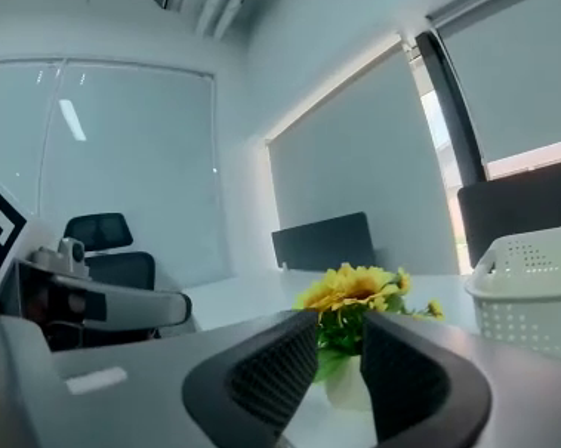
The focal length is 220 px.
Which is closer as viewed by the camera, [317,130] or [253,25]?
[317,130]

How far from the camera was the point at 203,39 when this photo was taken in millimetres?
1590

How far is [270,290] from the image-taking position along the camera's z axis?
96.4 cm

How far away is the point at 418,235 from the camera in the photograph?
2.491 feet

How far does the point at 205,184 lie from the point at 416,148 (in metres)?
1.35

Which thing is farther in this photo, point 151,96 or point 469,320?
point 151,96

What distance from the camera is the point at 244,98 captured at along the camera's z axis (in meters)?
1.73

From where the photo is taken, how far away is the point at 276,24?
1296mm

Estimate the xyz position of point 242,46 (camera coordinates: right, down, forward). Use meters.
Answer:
(-0.444, -1.576, 1.743)

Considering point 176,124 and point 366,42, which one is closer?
point 366,42

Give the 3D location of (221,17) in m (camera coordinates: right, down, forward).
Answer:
(-0.602, -1.633, 1.447)

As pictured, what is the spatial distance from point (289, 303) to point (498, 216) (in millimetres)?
654

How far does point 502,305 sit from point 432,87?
0.95 meters

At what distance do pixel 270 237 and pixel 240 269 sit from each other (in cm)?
31.3

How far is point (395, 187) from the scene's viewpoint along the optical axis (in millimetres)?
816

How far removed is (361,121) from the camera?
91.9cm

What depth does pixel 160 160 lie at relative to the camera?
1468mm

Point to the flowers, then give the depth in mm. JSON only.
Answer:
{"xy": [351, 290], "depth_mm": 250}
